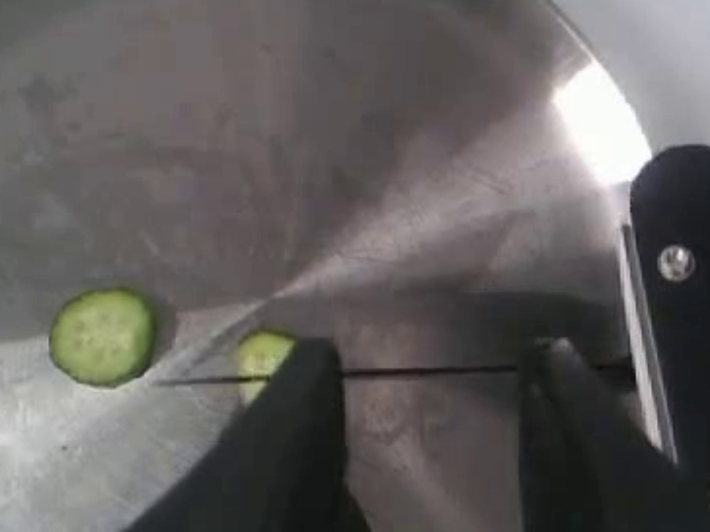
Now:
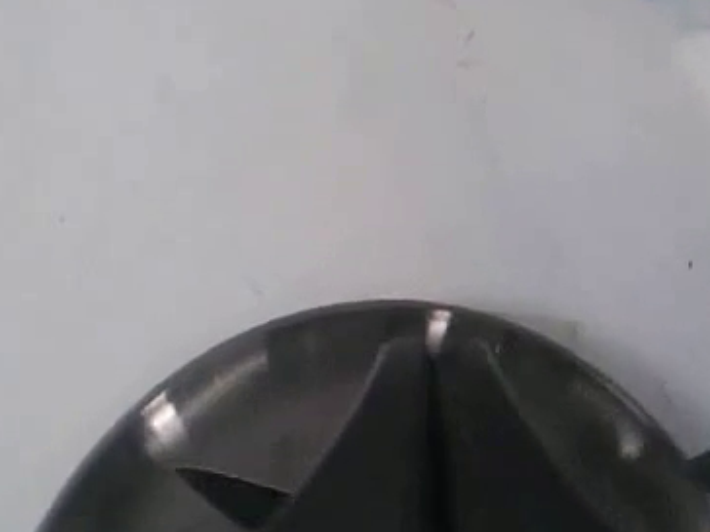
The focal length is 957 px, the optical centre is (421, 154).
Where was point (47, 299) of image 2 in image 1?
out of view
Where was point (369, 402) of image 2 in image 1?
on the gripper
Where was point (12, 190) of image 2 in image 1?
out of view
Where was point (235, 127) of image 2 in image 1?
out of view
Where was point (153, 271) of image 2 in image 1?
out of view
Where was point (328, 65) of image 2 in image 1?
out of view
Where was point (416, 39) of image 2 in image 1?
out of view
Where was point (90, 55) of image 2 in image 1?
out of view
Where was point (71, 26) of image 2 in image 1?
out of view
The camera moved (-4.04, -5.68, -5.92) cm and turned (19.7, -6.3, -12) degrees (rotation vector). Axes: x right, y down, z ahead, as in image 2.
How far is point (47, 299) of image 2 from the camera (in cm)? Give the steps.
Match in image 1: out of view, so can't triangulate
Depth ≈ 36.2 cm
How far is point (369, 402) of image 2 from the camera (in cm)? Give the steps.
Match in image 1: it moves with the camera, so can't triangulate
Depth ≈ 9.7 cm
